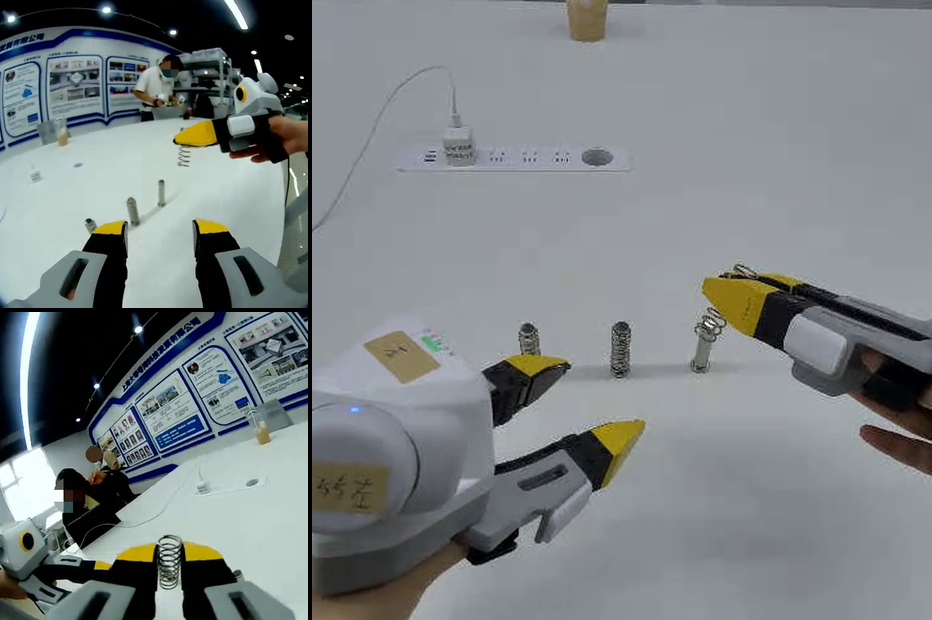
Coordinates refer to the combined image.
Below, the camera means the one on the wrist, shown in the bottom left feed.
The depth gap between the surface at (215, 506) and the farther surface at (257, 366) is 3 feet.
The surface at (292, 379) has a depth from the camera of 4 feet.
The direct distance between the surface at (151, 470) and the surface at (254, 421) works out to 10 feet.
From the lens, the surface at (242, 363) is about 5 feet away.
